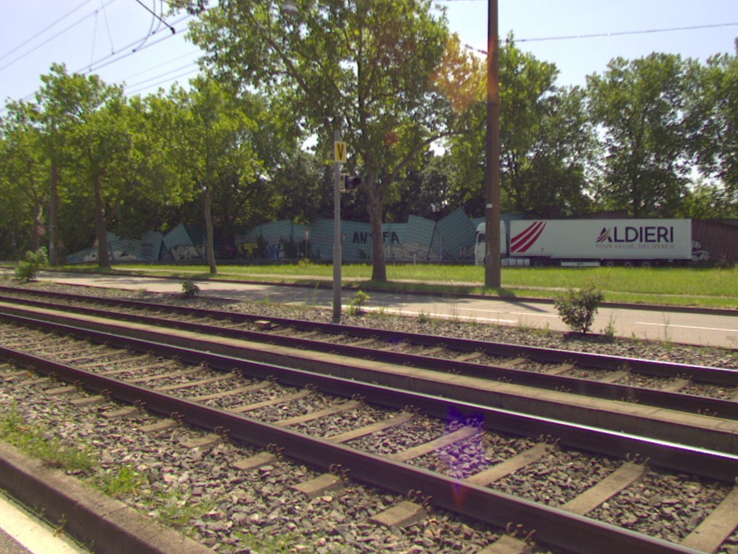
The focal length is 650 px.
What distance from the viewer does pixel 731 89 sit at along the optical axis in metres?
47.4

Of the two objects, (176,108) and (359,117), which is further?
(176,108)

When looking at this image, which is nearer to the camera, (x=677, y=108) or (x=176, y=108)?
(x=176, y=108)

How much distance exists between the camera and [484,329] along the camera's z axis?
1070 centimetres

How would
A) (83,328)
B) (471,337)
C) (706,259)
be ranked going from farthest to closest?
1. (706,259)
2. (83,328)
3. (471,337)

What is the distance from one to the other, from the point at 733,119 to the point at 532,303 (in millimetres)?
41017

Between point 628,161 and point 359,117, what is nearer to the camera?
point 359,117

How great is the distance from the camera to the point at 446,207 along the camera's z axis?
6435 cm

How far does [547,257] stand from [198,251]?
3586cm

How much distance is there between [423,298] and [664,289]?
11936 mm

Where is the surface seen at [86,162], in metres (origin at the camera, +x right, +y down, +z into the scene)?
(-18.77, -7.46, 43.52)

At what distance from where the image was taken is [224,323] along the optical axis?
511 inches

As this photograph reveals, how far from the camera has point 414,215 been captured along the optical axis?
61.7 metres

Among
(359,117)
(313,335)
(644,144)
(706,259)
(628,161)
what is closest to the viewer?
(313,335)

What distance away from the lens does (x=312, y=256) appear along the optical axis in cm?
6349

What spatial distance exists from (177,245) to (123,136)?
33.0 m

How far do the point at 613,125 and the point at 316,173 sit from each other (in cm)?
2983

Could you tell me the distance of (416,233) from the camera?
60151mm

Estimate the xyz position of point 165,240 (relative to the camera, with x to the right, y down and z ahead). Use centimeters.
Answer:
(-2134, -373, 6889)

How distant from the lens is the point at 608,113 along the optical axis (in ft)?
170

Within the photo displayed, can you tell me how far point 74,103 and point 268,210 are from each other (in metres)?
28.8

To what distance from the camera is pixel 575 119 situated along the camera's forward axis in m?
57.0

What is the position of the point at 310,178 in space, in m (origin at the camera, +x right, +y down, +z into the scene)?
(-5.64, -9.48, 63.60)
